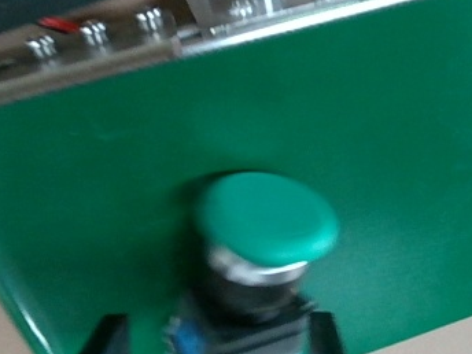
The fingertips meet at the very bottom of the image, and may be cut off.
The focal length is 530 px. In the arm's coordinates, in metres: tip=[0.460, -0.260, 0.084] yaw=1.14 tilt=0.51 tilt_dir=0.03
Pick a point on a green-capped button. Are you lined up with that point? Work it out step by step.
Green-capped button: at (268, 218)
Spot straight below the gripper: (219, 340)
Offset right in the image ≈ 0.018 m
Offset up in the image ≈ 0.037 m
Image right, in the arm's axes = (cos(yaw), sin(yaw)) = (cos(1.14), sin(1.14)) = (0.418, 0.909)
Image up, in the arm's axes = (-sin(yaw), cos(yaw)) = (-0.909, 0.418)
Move = offset right × image right + offset up × image up = 0.018 × (0.418, 0.909) + 0.037 × (-0.909, 0.418) = (-0.026, 0.032) m
New position = tip + move = (0.460, -0.260) + (-0.026, 0.032) = (0.434, -0.228) m
Distance to move = √((-0.026)² + 0.032²) = 0.041 m
Lined up (within 0.02 m)? 0.041 ≥ 0.02, so no
